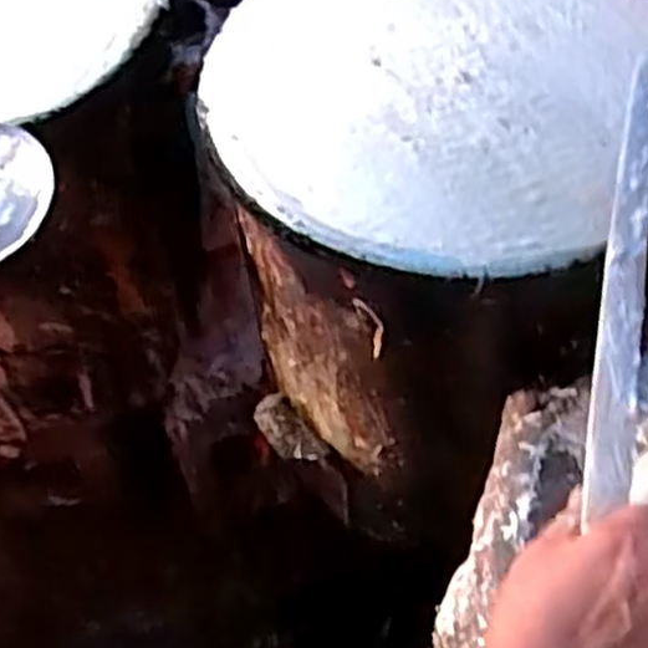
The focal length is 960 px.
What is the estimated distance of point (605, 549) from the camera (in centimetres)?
44.8

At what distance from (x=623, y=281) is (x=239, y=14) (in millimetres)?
426

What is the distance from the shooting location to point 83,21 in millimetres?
860

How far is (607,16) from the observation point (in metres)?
0.78

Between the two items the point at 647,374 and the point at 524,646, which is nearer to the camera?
the point at 524,646

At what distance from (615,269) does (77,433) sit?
793 millimetres

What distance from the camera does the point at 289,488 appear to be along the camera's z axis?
4.250 ft

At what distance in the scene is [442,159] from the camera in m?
0.67

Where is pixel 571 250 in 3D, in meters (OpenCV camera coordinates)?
(0.164, -0.049, 0.628)

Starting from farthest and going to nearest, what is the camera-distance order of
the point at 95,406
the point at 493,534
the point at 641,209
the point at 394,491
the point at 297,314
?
the point at 95,406
the point at 394,491
the point at 297,314
the point at 493,534
the point at 641,209

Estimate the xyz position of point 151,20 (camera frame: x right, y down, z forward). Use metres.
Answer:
(-0.143, -0.254, 0.822)

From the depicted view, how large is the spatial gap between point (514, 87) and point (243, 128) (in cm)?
20.5

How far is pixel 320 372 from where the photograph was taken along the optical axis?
81.8 centimetres

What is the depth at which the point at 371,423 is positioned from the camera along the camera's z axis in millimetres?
835

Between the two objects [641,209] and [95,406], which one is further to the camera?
[95,406]

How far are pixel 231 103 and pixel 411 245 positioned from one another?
201 mm

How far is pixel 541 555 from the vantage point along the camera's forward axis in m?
0.47

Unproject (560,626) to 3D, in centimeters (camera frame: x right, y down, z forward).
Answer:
(10.8, 13.8, 43.3)

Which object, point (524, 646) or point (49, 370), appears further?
point (49, 370)

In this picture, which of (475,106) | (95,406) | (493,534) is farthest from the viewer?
(95,406)

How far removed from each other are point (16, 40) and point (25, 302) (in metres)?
0.26

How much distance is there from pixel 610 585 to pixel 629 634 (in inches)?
1.09

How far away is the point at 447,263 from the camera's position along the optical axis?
63.3 centimetres
